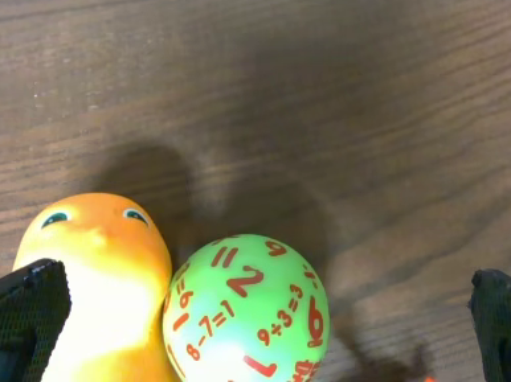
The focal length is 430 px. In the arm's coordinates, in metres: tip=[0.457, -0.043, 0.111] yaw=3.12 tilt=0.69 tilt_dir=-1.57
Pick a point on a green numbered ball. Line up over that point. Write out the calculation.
Green numbered ball: at (245, 303)
Where the gripper would land: (270, 284)
Gap right in the picture ≈ -0.009 m
Gap up in the picture ≈ -0.006 m
Picture right, in the arm's axes = (cos(yaw), sin(yaw)) = (cos(3.12), sin(3.12)) = (-1.000, 0.022)
Picture up, in the arm's axes = (-sin(yaw), cos(yaw)) = (-0.022, -1.000)
Move = gap right * picture right + gap up * picture up = -0.009 * (-1.000, 0.022) + (-0.006) * (-0.022, -1.000) = (0.009, 0.006) m
Goal = tip + move = (0.457, -0.043) + (0.009, 0.006) = (0.466, -0.037) m
Length of the move = sqrt(0.009^2 + 0.006^2) = 0.011 m
Lined up before the move (within 0.02 m)? 0.011 < 0.02, so yes
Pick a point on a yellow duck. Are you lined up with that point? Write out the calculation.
Yellow duck: at (94, 231)
Where the gripper would land: (270, 284)
Gap right in the picture ≈ -0.064 m
Gap up in the picture ≈ 0.019 m
Picture right, in the arm's axes = (cos(yaw), sin(yaw)) = (cos(3.12), sin(3.12)) = (-1.000, 0.022)
Picture up, in the arm's axes = (-sin(yaw), cos(yaw)) = (-0.022, -1.000)
Move = gap right * picture right + gap up * picture up = -0.064 * (-1.000, 0.022) + 0.019 * (-0.022, -1.000) = (0.064, -0.020) m
Goal = tip + move = (0.457, -0.043) + (0.064, -0.020) = (0.521, -0.063) m
Length of the move = sqrt(0.064^2 + (-0.020)^2) = 0.067 m
Lined up (within 0.02 m)? 0.067 >= 0.02, so no
